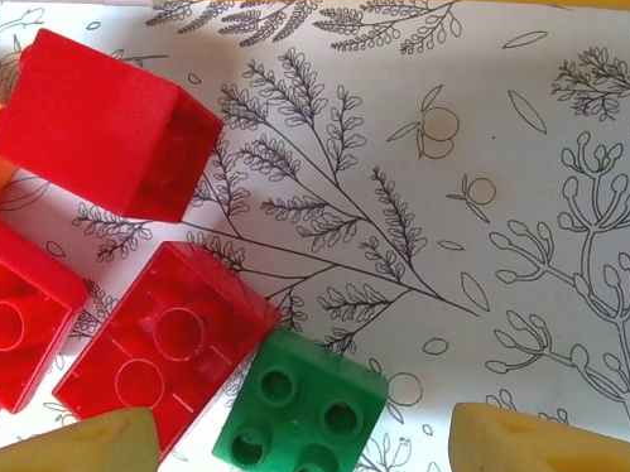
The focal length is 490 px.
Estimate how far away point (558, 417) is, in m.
0.122
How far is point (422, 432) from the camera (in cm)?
12.7
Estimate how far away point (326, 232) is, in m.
0.132
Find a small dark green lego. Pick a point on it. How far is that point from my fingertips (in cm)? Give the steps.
Where the fingertips would meet: at (304, 428), depth ~ 9.3 cm
Small dark green lego: at (309, 405), depth ~ 11.2 cm
Forward = object depth - fingertip depth = 11.2 - 9.3 = 1.9 cm
Right of the fingertips ~ 0.2 cm
Down from the fingertips ~ 0.2 cm
Straight-line distance = sqrt(forward**2 + right**2 + down**2) = sqrt(1.9**2 + 0.2**2 + 0.2**2) = 1.9 cm
